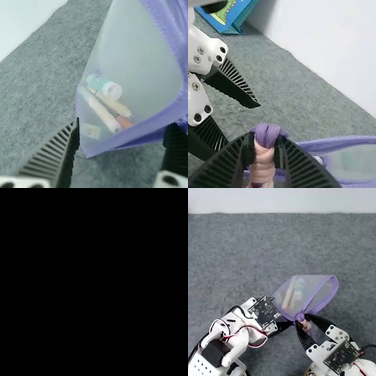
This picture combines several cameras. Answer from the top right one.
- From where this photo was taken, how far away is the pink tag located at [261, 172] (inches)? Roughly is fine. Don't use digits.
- Five inches.
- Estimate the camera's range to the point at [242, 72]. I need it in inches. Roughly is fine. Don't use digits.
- Nineteen inches.
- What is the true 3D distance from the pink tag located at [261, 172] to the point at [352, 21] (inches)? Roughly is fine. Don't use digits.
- Nineteen inches.
